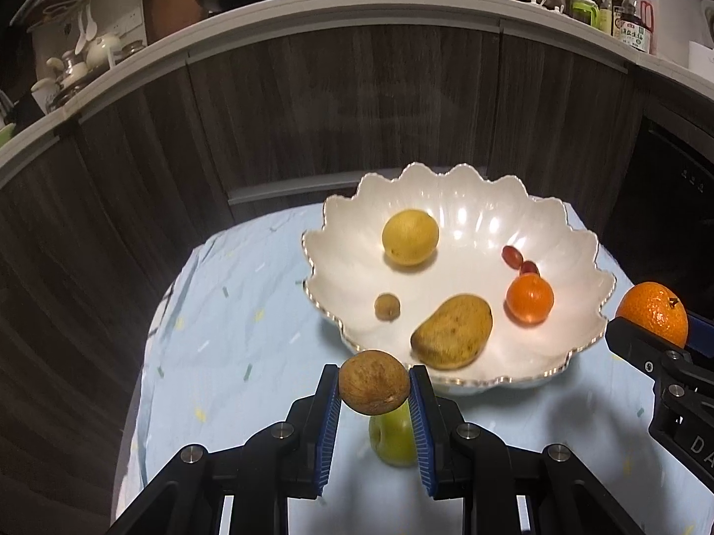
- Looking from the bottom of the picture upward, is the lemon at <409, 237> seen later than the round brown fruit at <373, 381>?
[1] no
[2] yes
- 2
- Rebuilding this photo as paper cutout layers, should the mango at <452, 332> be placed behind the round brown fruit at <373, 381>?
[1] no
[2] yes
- 2
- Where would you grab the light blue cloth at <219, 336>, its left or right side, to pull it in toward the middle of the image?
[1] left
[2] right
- 2
